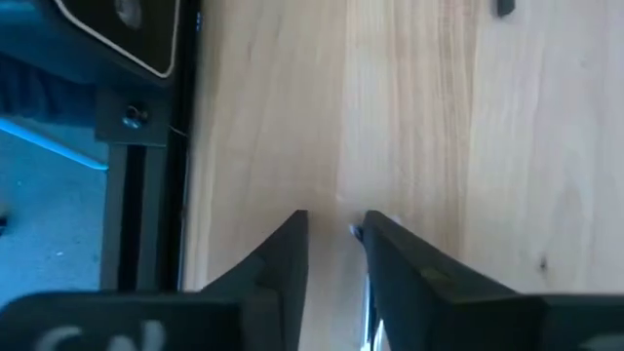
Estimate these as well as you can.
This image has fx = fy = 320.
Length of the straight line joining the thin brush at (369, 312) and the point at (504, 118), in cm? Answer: 8.2 centimeters
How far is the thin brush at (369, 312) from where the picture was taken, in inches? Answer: 4.3 inches
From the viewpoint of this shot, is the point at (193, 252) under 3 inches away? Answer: no
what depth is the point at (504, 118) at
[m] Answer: 0.110 meters
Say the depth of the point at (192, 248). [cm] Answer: 10.6 centimeters
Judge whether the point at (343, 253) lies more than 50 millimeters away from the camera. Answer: yes
